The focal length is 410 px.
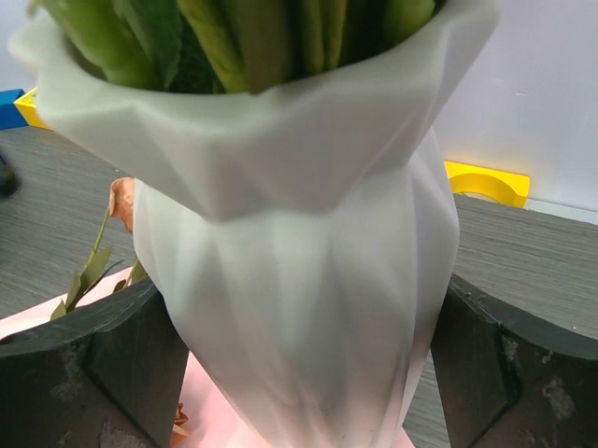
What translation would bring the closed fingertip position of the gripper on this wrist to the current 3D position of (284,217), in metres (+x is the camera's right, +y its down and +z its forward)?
(-0.007, -0.018, -0.084)

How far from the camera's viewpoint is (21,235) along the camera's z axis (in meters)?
0.38

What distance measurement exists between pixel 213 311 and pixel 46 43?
5.2cm

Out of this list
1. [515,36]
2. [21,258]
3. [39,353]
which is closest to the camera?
[39,353]

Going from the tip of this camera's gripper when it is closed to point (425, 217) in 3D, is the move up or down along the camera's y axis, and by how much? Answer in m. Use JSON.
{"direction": "up", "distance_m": 0.019}

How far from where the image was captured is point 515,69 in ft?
0.93

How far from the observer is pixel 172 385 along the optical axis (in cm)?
12.2

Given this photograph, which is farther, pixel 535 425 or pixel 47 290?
pixel 47 290

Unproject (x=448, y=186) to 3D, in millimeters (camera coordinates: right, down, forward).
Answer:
(31, -8, 84)

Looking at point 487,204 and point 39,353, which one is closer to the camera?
point 39,353

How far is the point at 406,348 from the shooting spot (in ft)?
0.29

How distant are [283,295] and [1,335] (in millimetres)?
326

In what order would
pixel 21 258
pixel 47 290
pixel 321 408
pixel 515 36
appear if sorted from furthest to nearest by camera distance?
pixel 21 258 > pixel 47 290 > pixel 515 36 > pixel 321 408

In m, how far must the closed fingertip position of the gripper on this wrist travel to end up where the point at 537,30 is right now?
0.24

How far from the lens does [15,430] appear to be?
0.06 meters

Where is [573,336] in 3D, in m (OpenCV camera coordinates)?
(0.054, 0.022, 0.077)

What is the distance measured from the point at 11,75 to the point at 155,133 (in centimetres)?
62.8

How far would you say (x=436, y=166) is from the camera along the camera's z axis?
0.08 m

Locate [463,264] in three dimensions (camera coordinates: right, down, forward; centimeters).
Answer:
(12.5, 3.1, 29.9)

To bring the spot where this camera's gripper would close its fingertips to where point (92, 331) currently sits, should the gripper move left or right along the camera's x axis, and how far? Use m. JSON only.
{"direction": "left", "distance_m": 0.046}

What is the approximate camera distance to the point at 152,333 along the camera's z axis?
0.11 meters

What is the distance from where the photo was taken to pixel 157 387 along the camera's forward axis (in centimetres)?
11.1

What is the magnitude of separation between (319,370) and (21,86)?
63.5 cm

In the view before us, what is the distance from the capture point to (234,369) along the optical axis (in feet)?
0.30

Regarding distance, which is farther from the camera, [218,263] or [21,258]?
[21,258]

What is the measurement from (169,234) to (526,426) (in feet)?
0.25
